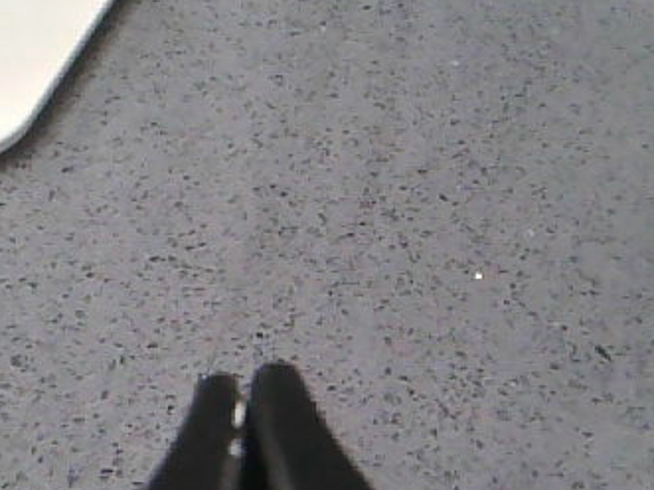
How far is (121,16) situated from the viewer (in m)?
0.401

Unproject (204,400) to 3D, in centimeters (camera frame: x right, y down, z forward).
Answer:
(-1.3, 1.6, 10.4)

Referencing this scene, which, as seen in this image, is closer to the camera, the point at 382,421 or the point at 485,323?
the point at 382,421

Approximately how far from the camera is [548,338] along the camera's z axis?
0.342 metres

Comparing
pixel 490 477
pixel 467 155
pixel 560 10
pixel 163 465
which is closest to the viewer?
pixel 163 465

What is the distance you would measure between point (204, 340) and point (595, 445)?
0.416 feet

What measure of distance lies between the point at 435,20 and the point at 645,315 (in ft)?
0.532

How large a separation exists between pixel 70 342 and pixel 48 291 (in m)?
0.021

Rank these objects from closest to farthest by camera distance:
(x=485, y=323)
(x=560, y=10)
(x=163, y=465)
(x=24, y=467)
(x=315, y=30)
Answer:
(x=163, y=465) → (x=24, y=467) → (x=485, y=323) → (x=315, y=30) → (x=560, y=10)

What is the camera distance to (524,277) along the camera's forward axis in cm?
35.6

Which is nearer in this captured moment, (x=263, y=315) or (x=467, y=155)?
(x=263, y=315)

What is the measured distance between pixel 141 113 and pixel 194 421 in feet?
0.933

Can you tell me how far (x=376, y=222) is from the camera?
14.12 inches

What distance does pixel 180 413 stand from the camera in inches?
11.67

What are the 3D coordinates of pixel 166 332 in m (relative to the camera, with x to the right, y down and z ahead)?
(-0.052, 0.028, 0.312)

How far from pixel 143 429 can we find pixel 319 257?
89mm

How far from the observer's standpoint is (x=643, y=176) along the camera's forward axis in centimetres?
40.1

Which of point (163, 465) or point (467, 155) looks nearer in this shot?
point (163, 465)

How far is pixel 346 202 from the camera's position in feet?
1.187

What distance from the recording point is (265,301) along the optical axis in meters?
0.328

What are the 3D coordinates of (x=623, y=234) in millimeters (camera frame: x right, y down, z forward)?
(111, -5, 379)

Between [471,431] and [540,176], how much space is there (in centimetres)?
12.0

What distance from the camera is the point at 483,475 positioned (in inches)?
12.02
